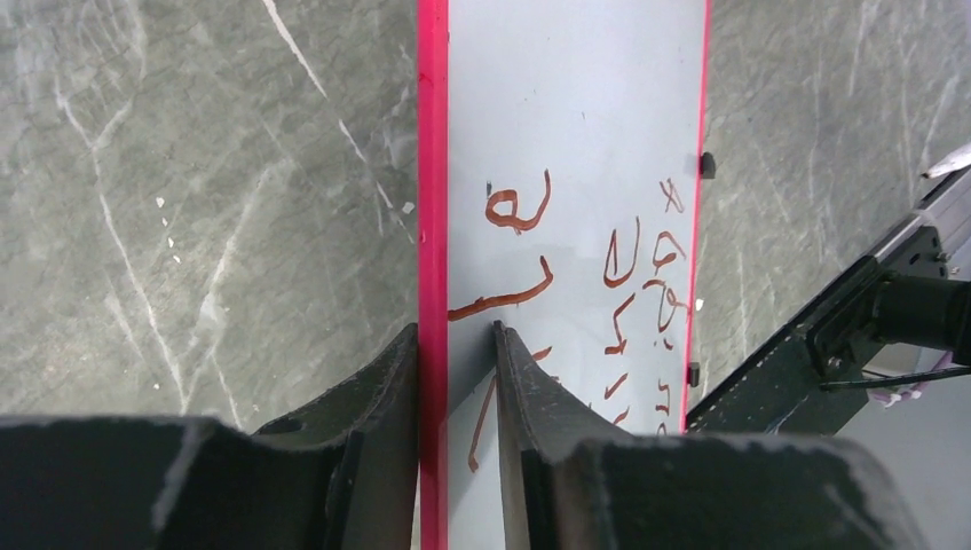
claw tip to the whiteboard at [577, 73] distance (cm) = 10.1
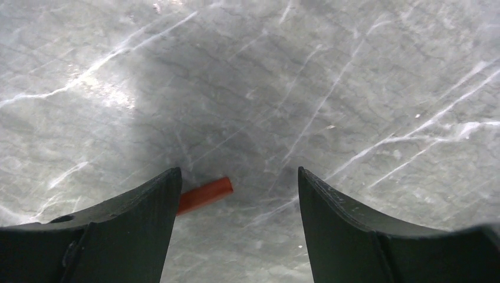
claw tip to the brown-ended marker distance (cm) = 2.7
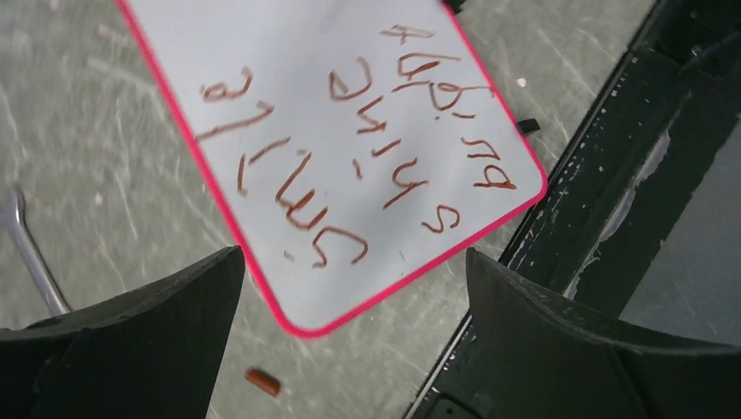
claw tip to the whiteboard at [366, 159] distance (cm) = 15.4
